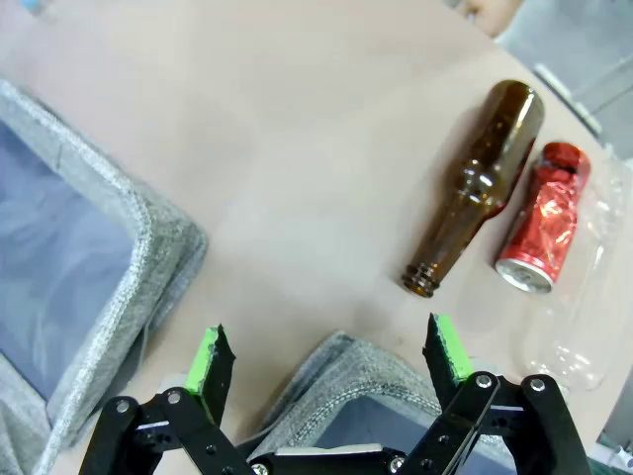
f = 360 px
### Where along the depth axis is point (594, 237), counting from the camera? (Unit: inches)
roughly 11.4 inches

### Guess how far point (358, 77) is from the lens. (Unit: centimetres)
roughly 27.1 centimetres

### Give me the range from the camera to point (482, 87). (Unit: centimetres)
roughly 28.7 centimetres

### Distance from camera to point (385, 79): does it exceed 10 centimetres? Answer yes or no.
yes

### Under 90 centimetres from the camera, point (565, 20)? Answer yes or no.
no

